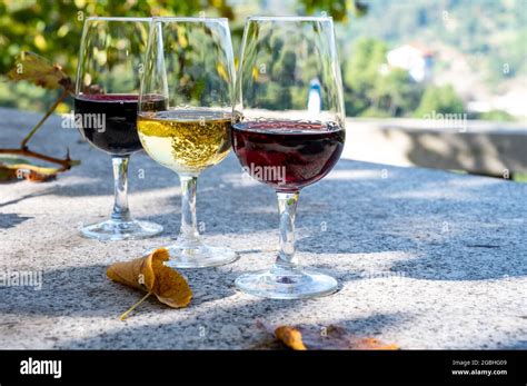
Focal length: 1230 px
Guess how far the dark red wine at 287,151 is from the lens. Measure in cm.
72.9 centimeters.

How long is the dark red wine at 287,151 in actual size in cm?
6.4 centimeters.

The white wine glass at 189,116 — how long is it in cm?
16.4 centimeters.

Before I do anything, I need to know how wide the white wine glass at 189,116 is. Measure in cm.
6.2 centimeters.

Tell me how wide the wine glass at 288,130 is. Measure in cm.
6.7 centimeters.

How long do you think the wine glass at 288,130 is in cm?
16.8 centimeters.

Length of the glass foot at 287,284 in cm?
6.3 centimeters.

